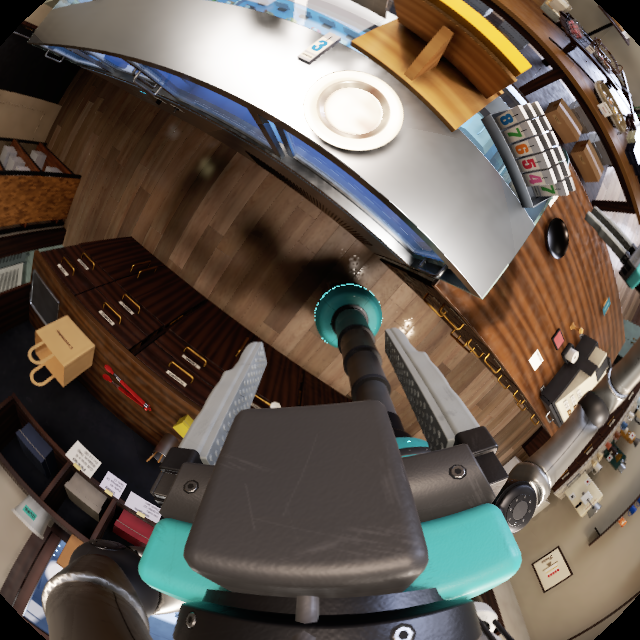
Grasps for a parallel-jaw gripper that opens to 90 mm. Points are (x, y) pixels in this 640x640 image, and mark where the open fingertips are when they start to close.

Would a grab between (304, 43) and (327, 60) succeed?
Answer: Yes

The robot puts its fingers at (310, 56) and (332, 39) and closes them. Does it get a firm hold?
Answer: No

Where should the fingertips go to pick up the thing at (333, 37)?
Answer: [[308, 44], [329, 54]]

